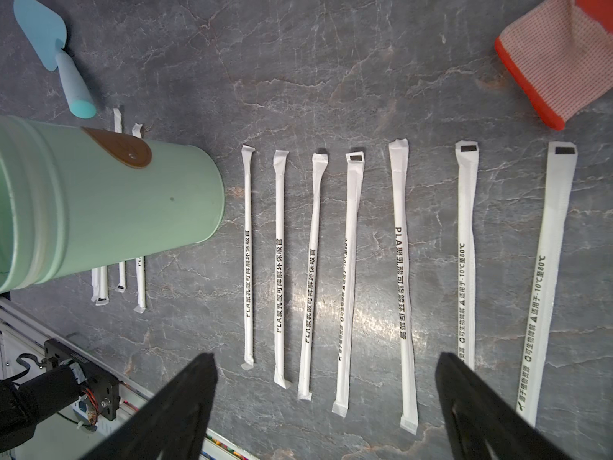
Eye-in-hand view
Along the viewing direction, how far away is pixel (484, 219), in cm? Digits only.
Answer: 18.2
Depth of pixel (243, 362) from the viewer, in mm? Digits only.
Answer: 308
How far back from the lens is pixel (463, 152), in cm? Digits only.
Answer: 18.0
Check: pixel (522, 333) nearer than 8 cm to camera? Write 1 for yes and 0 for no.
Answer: 0
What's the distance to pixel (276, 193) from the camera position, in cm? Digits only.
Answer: 25.3
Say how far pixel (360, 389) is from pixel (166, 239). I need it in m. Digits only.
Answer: 0.223
